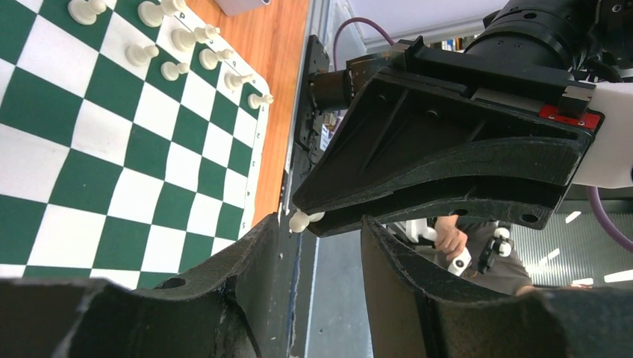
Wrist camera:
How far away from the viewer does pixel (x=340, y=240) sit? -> Roughly 63.0 centimetres
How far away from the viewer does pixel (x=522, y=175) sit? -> Roughly 13.5 centimetres
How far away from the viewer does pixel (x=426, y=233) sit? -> Roughly 105.0 centimetres
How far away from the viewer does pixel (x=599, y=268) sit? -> Roughly 321.2 centimetres
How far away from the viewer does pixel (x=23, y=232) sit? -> Roughly 18.6 centimetres
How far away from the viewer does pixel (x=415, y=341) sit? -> Roughly 6.4 centimetres
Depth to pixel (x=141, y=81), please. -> Roughly 25.7 centimetres
